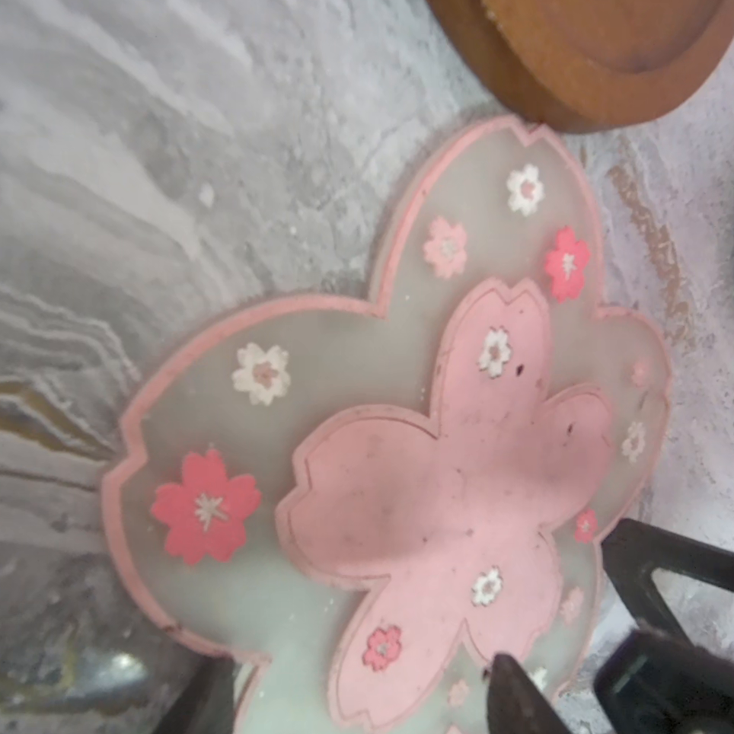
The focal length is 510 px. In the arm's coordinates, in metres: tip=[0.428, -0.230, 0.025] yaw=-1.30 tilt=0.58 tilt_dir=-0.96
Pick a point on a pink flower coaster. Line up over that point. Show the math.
Pink flower coaster: at (425, 495)
Where the gripper would land: (320, 639)
Offset right in the image: about 0.026 m
Offset up in the image: about 0.024 m
Image right, in the arm's axes = (cos(yaw), sin(yaw)) = (cos(-1.30), sin(-1.30)) = (0.267, -0.964)
Image up, in the arm's axes = (-sin(yaw), cos(yaw)) = (0.964, 0.267)
Move = offset right * image right + offset up * image up = 0.026 * (0.267, -0.964) + 0.024 * (0.964, 0.267) = (0.030, -0.019) m
Target = tip + move = (0.428, -0.230) + (0.030, -0.019) = (0.458, -0.249) m
Distance to move = sqrt(0.030^2 + (-0.019)^2) = 0.036 m
Lined up before moving (within 0.02 m)? 0.036 >= 0.02, so no
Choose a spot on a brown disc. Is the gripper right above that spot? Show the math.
Brown disc: at (585, 4)
Where the gripper would land: (320, 639)
Offset right in the image: about 0.055 m
Offset up in the image: about 0.113 m
Image right, in the arm's axes = (cos(yaw), sin(yaw)) = (cos(-1.30), sin(-1.30)) = (0.267, -0.964)
Image up, in the arm's axes = (-sin(yaw), cos(yaw)) = (0.964, 0.267)
Move = offset right * image right + offset up * image up = 0.055 * (0.267, -0.964) + 0.113 * (0.964, 0.267) = (0.124, -0.023) m
Target = tip + move = (0.428, -0.230) + (0.124, -0.023) = (0.552, -0.253) m
Distance to move = sqrt(0.124^2 + (-0.023)^2) = 0.126 m
Lined up (within 0.02 m)? 0.126 >= 0.02, so no
